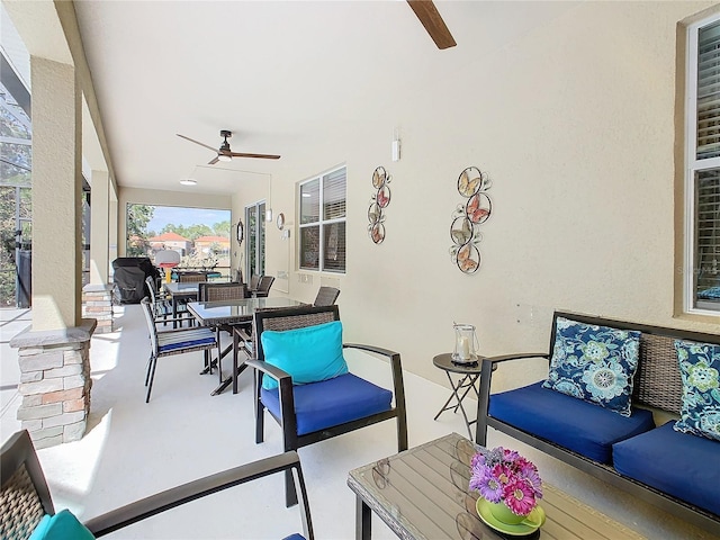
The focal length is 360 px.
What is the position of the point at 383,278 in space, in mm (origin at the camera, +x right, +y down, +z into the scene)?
(264, 97, 4113)

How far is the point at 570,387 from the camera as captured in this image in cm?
208

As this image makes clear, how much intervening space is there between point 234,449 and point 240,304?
1876 mm

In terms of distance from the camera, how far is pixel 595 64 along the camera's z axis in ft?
7.38

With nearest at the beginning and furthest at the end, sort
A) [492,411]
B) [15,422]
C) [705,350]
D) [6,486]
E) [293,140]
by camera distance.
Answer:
[6,486], [705,350], [492,411], [15,422], [293,140]

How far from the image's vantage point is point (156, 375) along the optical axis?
373 centimetres

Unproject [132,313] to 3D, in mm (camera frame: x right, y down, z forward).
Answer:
(-4509, 857, 7117)

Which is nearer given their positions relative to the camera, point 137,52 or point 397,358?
point 397,358

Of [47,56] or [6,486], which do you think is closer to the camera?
[6,486]

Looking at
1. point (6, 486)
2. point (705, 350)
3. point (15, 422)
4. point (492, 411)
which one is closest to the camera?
point (6, 486)

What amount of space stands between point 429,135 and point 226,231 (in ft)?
27.7

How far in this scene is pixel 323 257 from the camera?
5.54 meters

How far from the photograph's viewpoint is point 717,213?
6.25ft

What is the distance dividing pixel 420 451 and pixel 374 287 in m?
2.75

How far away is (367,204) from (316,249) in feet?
5.52

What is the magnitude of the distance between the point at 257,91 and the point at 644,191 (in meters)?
3.34

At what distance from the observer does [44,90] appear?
7.80ft

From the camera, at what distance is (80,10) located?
7.86 ft

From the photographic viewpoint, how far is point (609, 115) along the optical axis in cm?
220

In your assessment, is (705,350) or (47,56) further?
(47,56)

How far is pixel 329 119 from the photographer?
435 cm

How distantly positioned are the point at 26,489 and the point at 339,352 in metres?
1.80

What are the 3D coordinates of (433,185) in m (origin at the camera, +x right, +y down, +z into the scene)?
(0.70, -0.80, 3.40)
